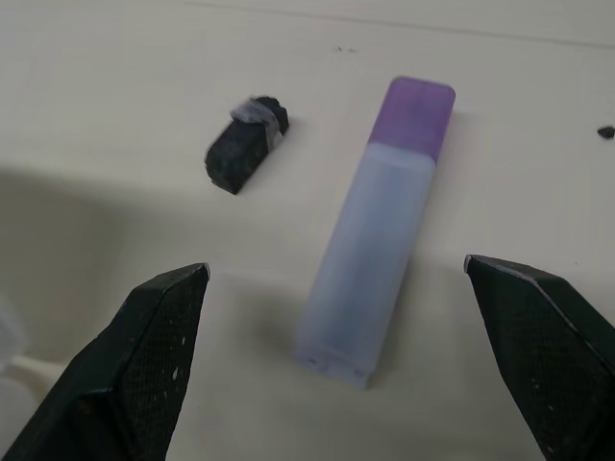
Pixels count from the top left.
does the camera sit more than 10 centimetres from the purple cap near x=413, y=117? Yes.
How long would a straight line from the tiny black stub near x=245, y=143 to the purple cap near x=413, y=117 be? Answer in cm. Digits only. 6.4
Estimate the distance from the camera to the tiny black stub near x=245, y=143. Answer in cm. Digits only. 14.4
